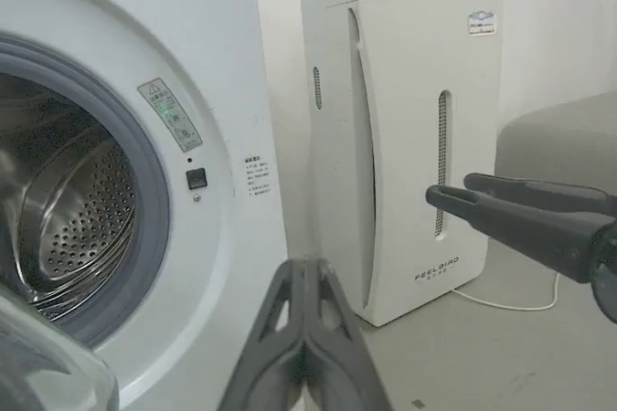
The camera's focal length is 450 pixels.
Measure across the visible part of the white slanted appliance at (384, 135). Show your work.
Real size ≈ 39.1 cm
Edges: (312, 140), (495, 128)
Size in the image = √((495 - 312)² + (140 - 128)²) = 183 px
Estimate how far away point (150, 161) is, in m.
0.472
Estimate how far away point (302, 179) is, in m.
1.176
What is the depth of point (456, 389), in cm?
82.8
